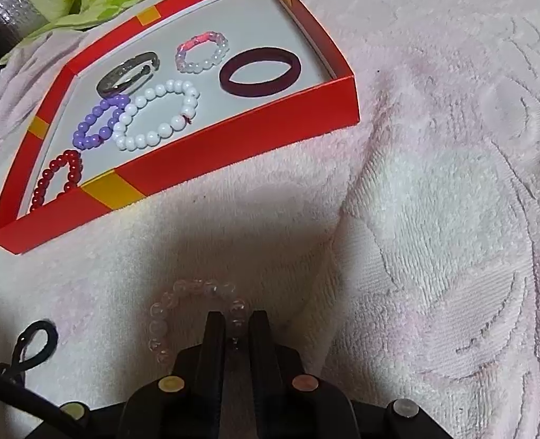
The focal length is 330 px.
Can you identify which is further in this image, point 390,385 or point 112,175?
point 112,175

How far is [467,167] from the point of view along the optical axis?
0.13 meters

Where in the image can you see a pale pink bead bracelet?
(174, 292)

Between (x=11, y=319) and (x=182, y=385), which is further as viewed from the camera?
(x=11, y=319)

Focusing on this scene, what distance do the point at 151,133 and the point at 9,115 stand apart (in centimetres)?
48.4

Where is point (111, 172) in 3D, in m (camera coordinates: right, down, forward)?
(-0.080, -0.025, 0.151)

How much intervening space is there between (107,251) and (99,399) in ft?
0.27

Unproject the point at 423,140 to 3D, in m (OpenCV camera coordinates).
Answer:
(0.074, -0.038, 0.141)

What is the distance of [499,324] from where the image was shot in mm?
93

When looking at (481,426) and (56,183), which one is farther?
(56,183)

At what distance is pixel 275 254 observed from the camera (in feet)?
0.44

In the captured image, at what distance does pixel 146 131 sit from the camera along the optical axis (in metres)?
0.20

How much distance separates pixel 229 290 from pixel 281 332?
0.03 metres

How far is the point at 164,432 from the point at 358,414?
50 mm

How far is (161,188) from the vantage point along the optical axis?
171mm

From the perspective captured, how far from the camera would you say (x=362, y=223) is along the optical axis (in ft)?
0.41

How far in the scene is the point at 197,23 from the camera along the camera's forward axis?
0.27 meters

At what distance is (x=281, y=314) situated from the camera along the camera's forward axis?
12.1cm
